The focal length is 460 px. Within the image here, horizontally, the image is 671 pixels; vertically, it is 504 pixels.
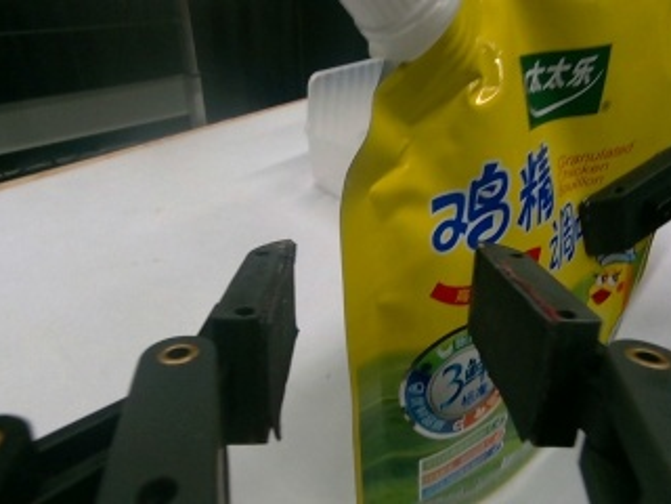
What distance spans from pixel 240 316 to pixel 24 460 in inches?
1.32

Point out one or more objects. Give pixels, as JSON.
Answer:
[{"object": "yellow pouch", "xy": [414, 179]}]

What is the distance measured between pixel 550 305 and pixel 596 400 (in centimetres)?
1.6

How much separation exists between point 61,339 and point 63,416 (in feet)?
0.236

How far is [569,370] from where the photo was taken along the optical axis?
72 mm

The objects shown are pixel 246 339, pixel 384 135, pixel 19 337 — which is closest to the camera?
pixel 246 339

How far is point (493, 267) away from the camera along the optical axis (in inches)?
3.48

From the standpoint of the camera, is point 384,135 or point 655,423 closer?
point 655,423

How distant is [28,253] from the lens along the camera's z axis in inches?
14.79

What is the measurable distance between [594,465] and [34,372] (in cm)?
29.6

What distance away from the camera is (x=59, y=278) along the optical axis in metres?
0.365

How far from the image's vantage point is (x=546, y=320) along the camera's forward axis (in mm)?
71

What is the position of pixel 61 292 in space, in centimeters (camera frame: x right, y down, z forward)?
(-21.0, 3.1, 34.9)

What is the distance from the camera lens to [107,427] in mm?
64

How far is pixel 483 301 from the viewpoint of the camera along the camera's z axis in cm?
9.5

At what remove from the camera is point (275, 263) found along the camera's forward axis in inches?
3.70

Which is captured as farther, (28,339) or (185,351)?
(28,339)

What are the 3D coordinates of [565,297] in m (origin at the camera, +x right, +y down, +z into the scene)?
(0.039, 0.008, 0.076)
